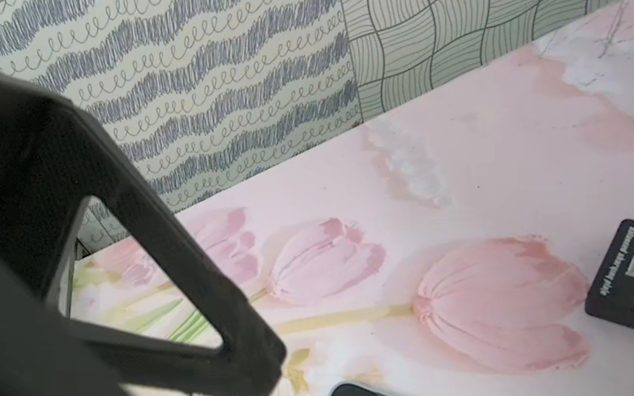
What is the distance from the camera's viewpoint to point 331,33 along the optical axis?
569 mm

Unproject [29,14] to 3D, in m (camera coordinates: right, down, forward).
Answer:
(-0.276, -0.167, 0.436)

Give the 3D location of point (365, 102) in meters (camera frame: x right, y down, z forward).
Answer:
(0.048, -0.103, 0.633)

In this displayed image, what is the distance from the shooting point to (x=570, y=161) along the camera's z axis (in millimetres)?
464

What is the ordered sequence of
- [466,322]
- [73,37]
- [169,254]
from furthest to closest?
1. [73,37]
2. [466,322]
3. [169,254]

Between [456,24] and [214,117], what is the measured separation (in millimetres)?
279

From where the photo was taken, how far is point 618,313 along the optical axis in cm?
35.3

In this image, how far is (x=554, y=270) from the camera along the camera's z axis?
396 millimetres

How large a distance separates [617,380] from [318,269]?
20.9 centimetres

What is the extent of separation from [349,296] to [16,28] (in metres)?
0.393

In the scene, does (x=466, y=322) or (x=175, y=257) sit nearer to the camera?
(x=175, y=257)

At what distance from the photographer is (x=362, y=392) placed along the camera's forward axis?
0.343 meters

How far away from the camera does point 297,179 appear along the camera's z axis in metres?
0.537

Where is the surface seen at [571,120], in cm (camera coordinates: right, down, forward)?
(20.5, -5.7, 49.8)

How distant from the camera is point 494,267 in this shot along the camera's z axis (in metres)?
0.407

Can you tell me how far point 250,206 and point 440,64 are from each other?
0.914 feet

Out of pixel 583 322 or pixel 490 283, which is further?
pixel 490 283

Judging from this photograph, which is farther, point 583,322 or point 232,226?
point 232,226

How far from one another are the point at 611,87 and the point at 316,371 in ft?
1.142

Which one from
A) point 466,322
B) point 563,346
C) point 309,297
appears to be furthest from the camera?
point 309,297

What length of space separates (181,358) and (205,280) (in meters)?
0.020

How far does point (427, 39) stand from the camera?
24.25 inches

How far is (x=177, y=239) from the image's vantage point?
112 mm
